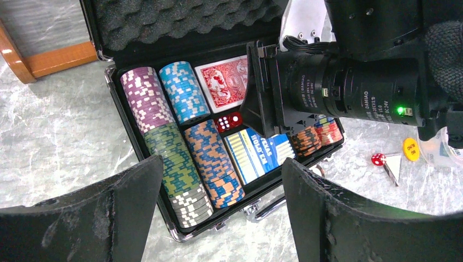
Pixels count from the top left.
<question>how much distance between gripper fingers and the red die at [378, 158]
In centimeters, please.</question>
<answer>39.7 cm</answer>
